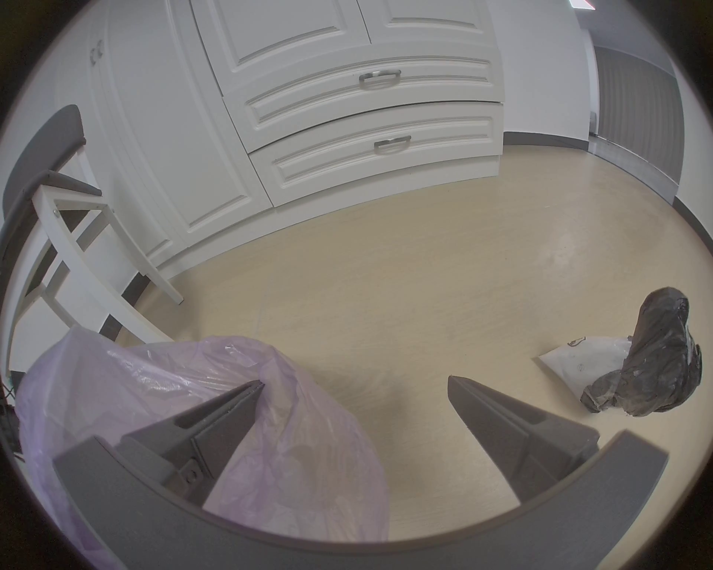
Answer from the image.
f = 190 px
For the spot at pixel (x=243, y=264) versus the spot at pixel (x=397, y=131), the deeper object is the spot at pixel (x=243, y=264).
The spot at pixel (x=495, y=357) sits 0.200 m from the camera.
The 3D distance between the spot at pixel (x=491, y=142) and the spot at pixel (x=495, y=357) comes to 0.664 m.
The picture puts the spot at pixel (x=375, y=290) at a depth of 0.328 m.
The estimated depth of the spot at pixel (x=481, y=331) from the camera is 0.228 m.
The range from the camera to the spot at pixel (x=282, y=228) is 0.623 m.
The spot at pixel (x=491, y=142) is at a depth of 0.453 m.
